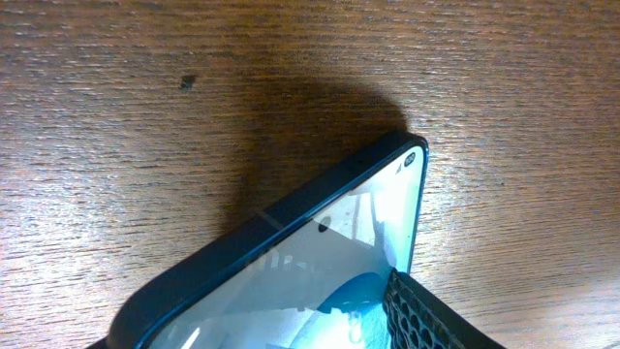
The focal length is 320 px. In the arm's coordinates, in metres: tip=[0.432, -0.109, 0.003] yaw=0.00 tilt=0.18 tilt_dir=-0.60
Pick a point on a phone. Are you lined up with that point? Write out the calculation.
Phone: pixel (281, 286)
Where the gripper would land: (307, 286)
Error right in the image: about -0.008 m
Error up in the image: about 0.019 m
Image right, in the arm's axes = (cos(yaw), sin(yaw)) = (cos(0.00), sin(0.00)) = (1.000, 0.000)
Image up, in the arm's axes = (-sin(yaw), cos(yaw)) = (0.000, 1.000)
Move = error right * image right + error up * image up = -0.008 * (1.000, 0.000) + 0.019 * (0.000, 1.000) = (-0.008, 0.019) m
New position = tip + move = (0.432, -0.109) + (-0.008, 0.019) = (0.424, -0.090) m
Distance to move = sqrt((-0.008)^2 + 0.019^2) = 0.021 m
Lined up (within 0.02 m)? 0.021 >= 0.02, so no
